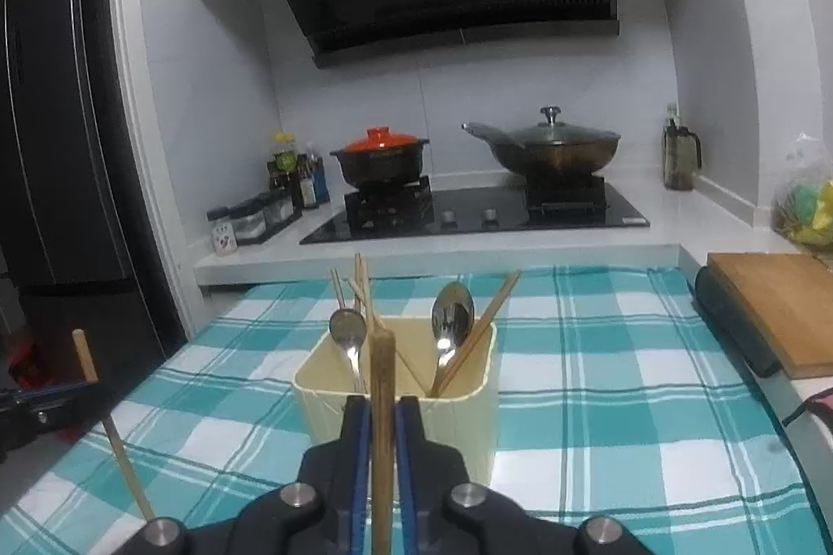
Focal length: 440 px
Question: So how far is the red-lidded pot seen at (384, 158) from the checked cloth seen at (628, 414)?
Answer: 78.0 centimetres

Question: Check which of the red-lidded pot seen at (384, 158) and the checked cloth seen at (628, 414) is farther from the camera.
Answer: the red-lidded pot

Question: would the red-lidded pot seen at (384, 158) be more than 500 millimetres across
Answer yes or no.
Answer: no

